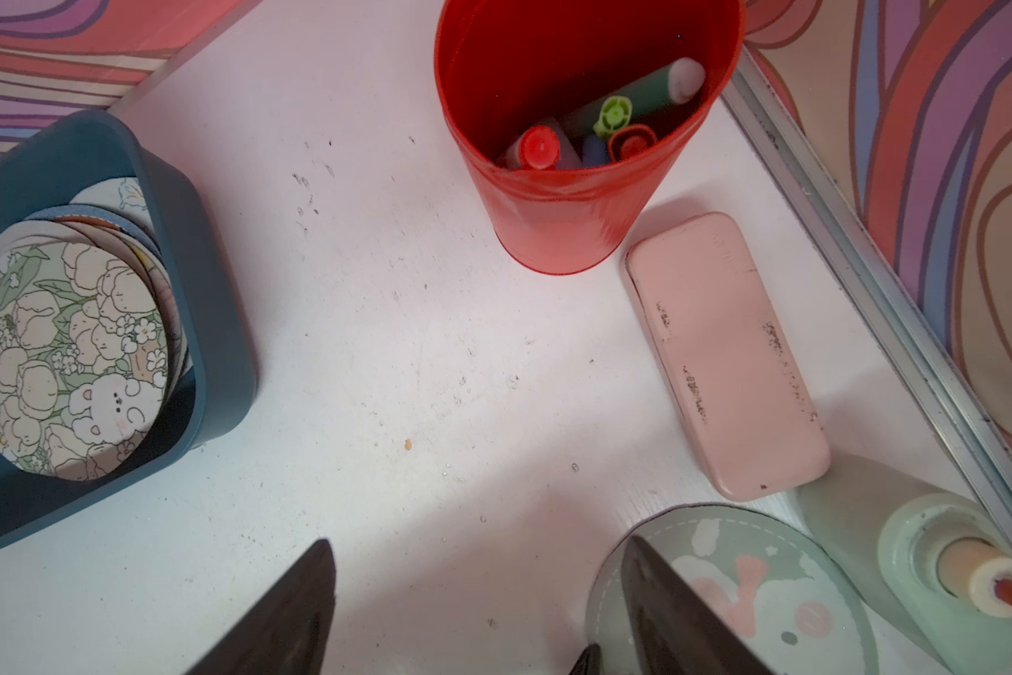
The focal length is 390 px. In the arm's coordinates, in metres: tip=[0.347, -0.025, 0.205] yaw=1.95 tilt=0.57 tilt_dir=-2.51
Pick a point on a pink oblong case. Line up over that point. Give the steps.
Pink oblong case: pixel (725, 355)
Spot straight below the gripper: (526, 436)
Offset right in the picture ~ 0.127 m
Offset up in the picture ~ 0.055 m
Picture right, in the arm's axes = (cos(yaw), sin(yaw)) = (cos(1.95), sin(1.95)) = (-0.370, 0.929)
Picture up, in the arm's axes = (-sin(yaw), cos(yaw)) = (-0.929, -0.370)
Move = offset right * picture right + offset up * picture up = 0.127 * (-0.370, 0.929) + 0.055 * (-0.929, -0.370) = (-0.098, 0.098) m
New position = tip + move = (0.347, -0.025) + (-0.098, 0.098) = (0.249, 0.073) m
Distance to move = sqrt((-0.098)**2 + 0.098**2) = 0.139 m
Already lined up (within 0.02 m)? 0.139 >= 0.02, so no
